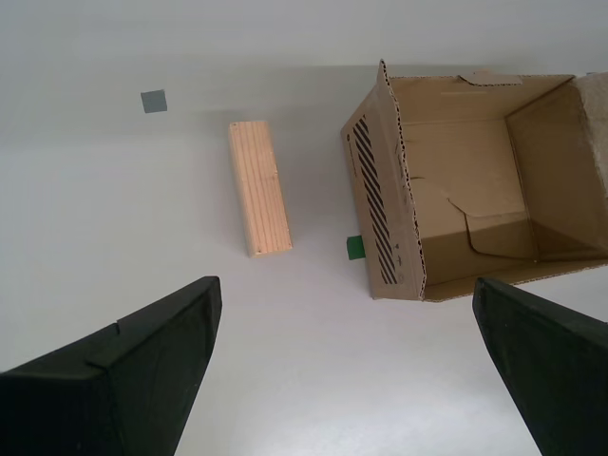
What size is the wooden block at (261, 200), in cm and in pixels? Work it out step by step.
Real span ≈ 12.5 cm
Edges: (247, 122), (271, 253)
Span in the image = √((271 − 247)² + (253 − 122)²) = 133 px
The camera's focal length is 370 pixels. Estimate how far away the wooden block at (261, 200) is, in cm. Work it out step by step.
Distance = focal length × real span / span in the image = 370 × 12.5 / 133 = 34.8 cm
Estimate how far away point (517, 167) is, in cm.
47.7
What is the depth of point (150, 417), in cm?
7.0
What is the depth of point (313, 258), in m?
0.407
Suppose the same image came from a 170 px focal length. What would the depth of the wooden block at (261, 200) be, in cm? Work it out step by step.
Distance = focal length × real span / span in the image = 170 × 12.5 / 133 = 16.0 cm
